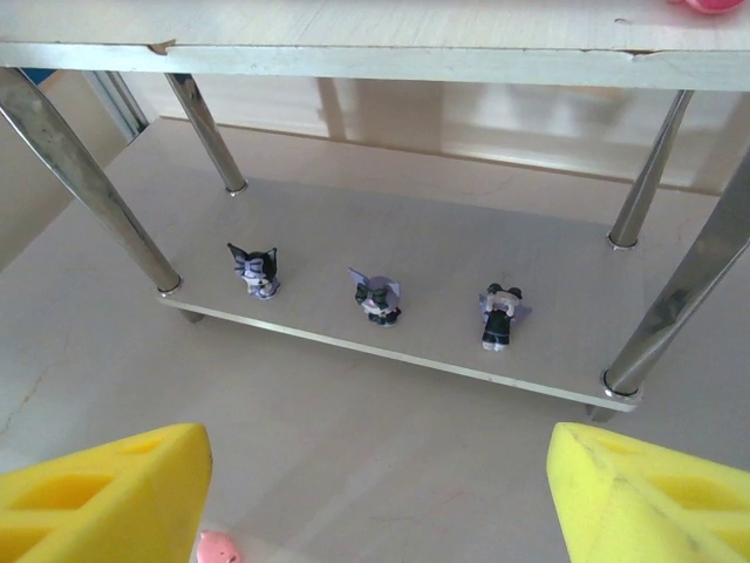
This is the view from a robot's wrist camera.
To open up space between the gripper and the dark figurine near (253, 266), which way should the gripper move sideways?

right

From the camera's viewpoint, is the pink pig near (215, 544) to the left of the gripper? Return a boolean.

true

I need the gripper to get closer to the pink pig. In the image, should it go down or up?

down

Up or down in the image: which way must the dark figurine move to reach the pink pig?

down

